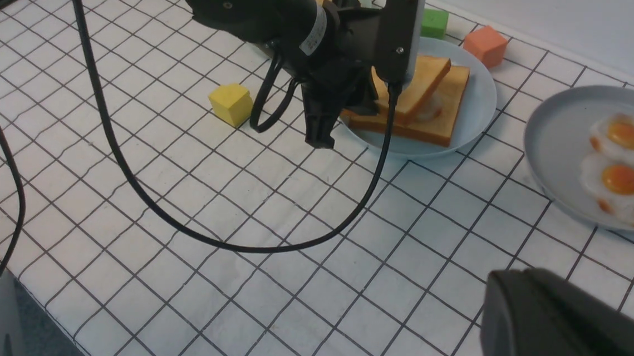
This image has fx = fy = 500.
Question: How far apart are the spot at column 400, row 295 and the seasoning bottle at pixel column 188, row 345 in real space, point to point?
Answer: I can't answer that: there isn't a seasoning bottle in the photo.

Question: I want to know how far the spot at column 52, row 216 is from the camera.
Answer: Estimated at 57.2 cm.

Question: how about the orange cube at pixel column 486, row 46, is it farther than 80 cm from the camera
True or false?
Answer: False.

Question: Give the pixel coordinates of a fried egg.
Answer: column 429, row 110

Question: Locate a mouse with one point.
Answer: There isn't a mouse in this view.

